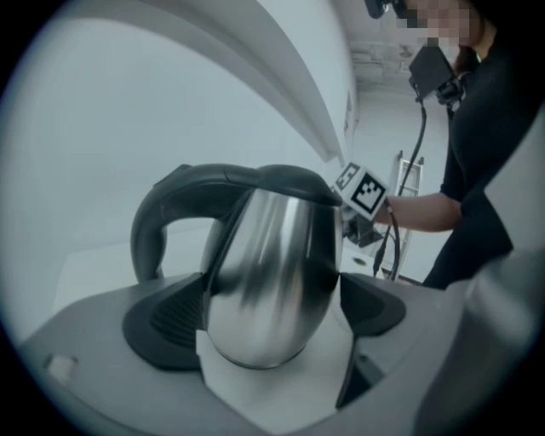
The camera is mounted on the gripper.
Quick one: the surface at (304, 276) nearer the lens than the surface at (325, 99)?
yes
Is the surface at (269, 305) nearer than 150 millimetres to the camera or not?
yes
How far is the surface at (325, 99) from the surface at (238, 148)? No need to be exact. Don't use digits.
five hundred twenty-eight millimetres
